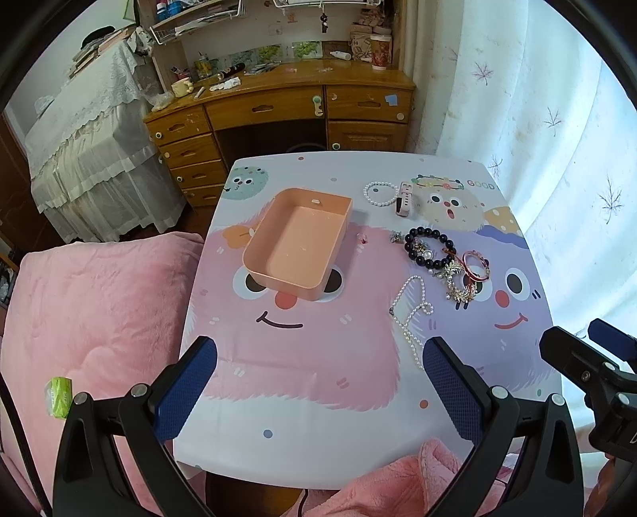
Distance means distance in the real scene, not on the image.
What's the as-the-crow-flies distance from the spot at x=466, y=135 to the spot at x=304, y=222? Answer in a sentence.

They're about 52.3 cm apart.

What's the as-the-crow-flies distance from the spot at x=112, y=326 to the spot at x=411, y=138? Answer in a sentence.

They're about 124.7 cm apart.

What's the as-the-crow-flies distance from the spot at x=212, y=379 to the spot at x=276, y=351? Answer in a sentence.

They're about 10.7 cm apart.

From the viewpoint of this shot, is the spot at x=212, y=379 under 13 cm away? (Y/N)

N

